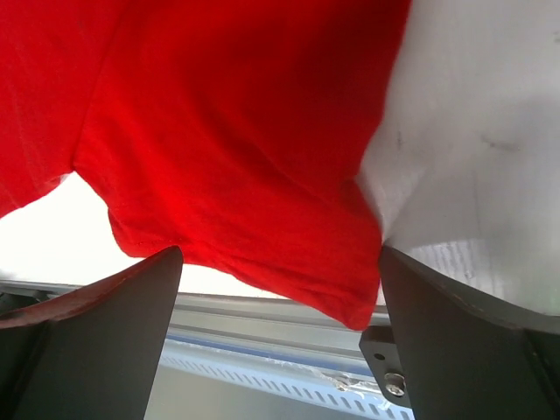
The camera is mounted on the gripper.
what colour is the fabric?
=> bright red
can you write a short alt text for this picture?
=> a gripper's two dark fingers close in on a piece of red cloth lying on a white surface.
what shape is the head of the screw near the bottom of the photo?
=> round
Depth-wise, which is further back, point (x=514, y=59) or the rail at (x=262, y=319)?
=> The rail at (x=262, y=319).
